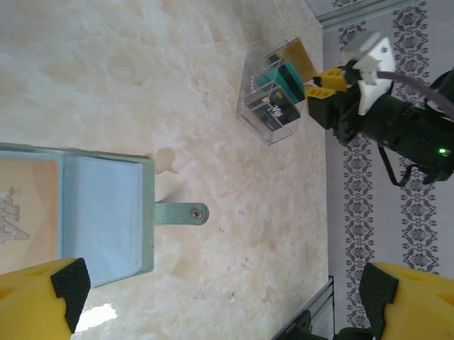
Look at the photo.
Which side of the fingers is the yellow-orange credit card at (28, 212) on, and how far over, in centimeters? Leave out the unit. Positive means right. -12.5
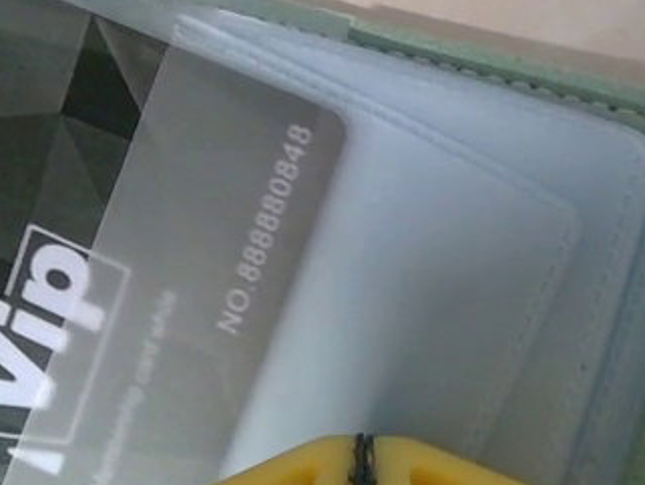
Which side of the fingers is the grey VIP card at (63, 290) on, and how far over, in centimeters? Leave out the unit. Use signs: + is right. -3.8
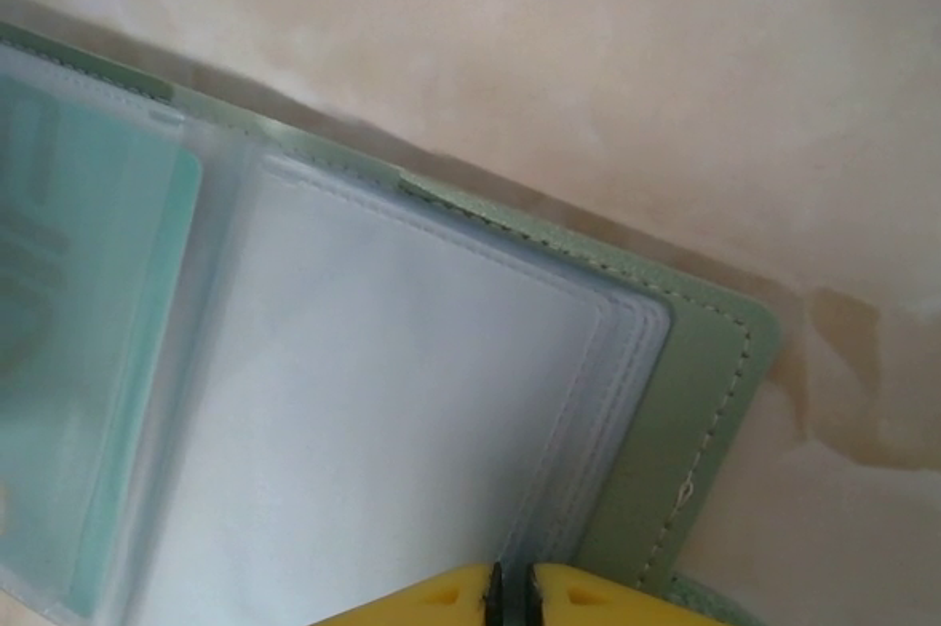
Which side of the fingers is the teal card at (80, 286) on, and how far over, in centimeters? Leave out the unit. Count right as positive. -7.3
